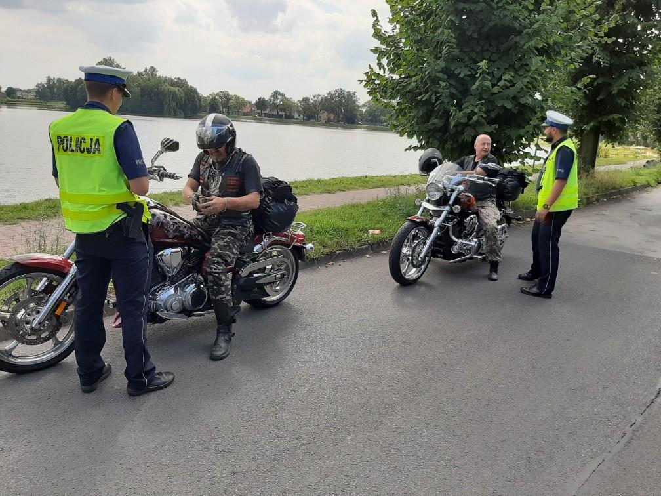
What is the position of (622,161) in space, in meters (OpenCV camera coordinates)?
(19.97, -5.90, 34.62)

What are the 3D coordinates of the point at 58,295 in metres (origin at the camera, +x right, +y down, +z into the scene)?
(-1.93, 0.34, 3.60)

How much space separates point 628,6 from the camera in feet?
47.1

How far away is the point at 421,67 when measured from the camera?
31.9 feet

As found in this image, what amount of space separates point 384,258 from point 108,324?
401 centimetres

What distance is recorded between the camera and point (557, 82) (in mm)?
10320

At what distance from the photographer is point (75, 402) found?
3.26 m

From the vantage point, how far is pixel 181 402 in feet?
10.9

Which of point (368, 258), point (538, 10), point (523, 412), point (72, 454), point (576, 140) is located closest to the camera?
point (72, 454)

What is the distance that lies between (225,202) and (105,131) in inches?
45.5

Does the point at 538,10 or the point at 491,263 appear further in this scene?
the point at 538,10

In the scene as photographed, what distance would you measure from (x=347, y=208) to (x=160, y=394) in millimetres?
6786

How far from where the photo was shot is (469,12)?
30.6ft

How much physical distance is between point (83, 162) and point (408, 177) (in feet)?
49.9

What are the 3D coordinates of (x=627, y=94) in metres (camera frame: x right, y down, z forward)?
(8.86, -4.56, 15.09)

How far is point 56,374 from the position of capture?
142 inches

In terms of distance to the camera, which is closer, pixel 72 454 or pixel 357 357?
pixel 72 454

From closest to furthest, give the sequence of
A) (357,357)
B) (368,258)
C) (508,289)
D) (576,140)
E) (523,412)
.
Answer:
1. (523,412)
2. (357,357)
3. (508,289)
4. (368,258)
5. (576,140)

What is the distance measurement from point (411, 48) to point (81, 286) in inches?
326

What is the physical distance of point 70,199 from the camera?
121 inches

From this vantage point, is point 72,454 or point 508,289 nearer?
point 72,454

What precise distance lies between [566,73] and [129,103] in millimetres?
35753

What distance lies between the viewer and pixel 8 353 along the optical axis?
140 inches
